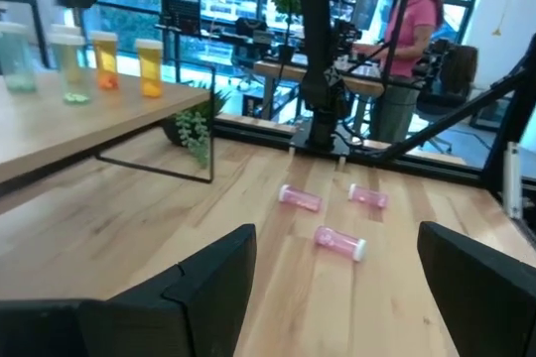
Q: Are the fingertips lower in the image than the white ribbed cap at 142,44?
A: Yes.
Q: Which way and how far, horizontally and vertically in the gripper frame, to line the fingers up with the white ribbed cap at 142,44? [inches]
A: 7.5 in to the left / 3.1 in up.
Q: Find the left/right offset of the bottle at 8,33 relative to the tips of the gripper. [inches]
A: 11.4 in to the left.
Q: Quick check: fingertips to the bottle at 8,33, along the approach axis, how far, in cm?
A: 22.9 cm.
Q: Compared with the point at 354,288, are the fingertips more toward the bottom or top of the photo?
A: Top.
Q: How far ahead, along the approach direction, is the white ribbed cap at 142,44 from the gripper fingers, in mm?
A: 277 mm.
